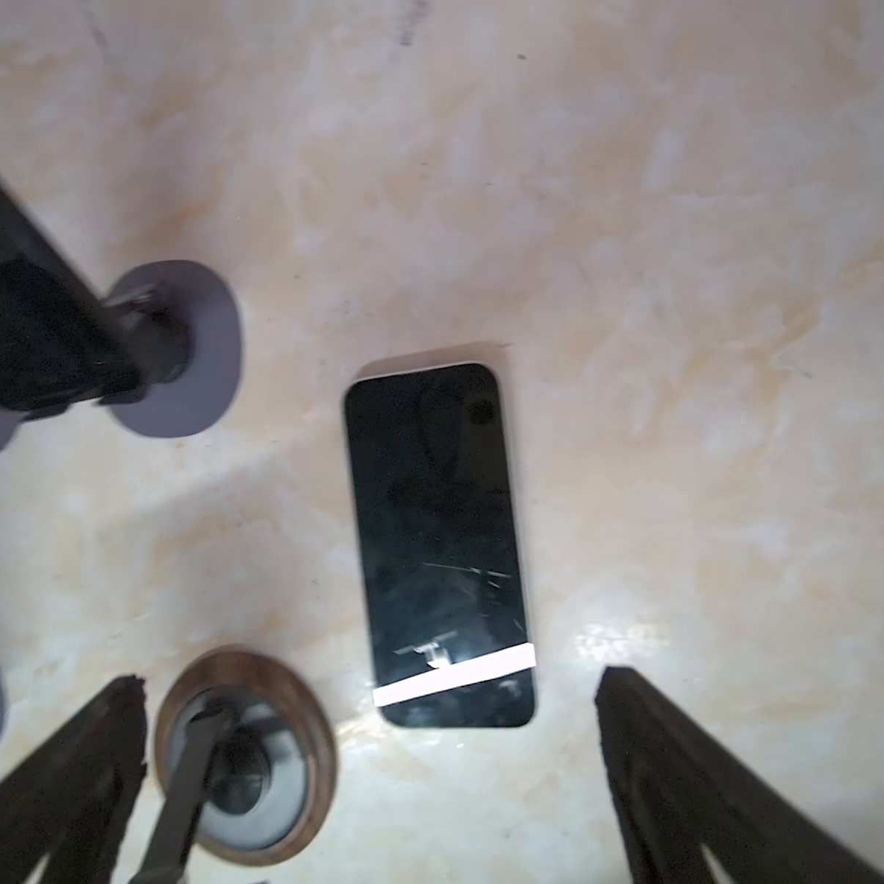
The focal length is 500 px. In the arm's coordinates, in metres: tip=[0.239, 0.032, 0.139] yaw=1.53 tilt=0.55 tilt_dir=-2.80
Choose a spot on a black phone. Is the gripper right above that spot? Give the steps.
Black phone: at (437, 544)
Spot straight below the gripper: (433, 567)
Gap right in the image ≈ 0.002 m
Gap up in the image ≈ 0.009 m
Image right, in the arm's axes = (cos(yaw), sin(yaw)) = (cos(1.53), sin(1.53)) = (0.041, 0.999)
Image up, in the arm's axes = (-sin(yaw), cos(yaw)) = (-0.999, 0.041)
Move = gap right × image right + gap up × image up = 0.002 × (0.041, 0.999) + 0.009 × (-0.999, 0.041) = (-0.009, 0.002) m
Goal = tip + move = (0.239, 0.032) + (-0.009, 0.002) = (0.230, 0.034) m
Length of the move = √((-0.009)² + 0.002²) = 0.009 m
Lined up (within 0.02 m)? 0.009 < 0.02, so yes
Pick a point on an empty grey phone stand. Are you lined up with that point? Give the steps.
Empty grey phone stand: at (247, 758)
Spot straight below the gripper: (433, 567)
Gap right in the image ≈ -0.086 m
Gap up in the image ≈ -0.084 m
Image right, in the arm's axes = (cos(yaw), sin(yaw)) = (cos(1.53), sin(1.53)) = (0.041, 0.999)
Image up, in the arm's axes = (-sin(yaw), cos(yaw)) = (-0.999, 0.041)
Move = gap right × image right + gap up × image up = -0.086 × (0.041, 0.999) + (-0.084) × (-0.999, 0.041) = (0.080, -0.089) m
Goal = tip + move = (0.239, 0.032) + (0.080, -0.089) = (0.319, -0.057) m
Length of the move = √(0.080² + (-0.089)²) = 0.120 m
Lined up (within 0.02 m)? 0.120 ≥ 0.02, so no
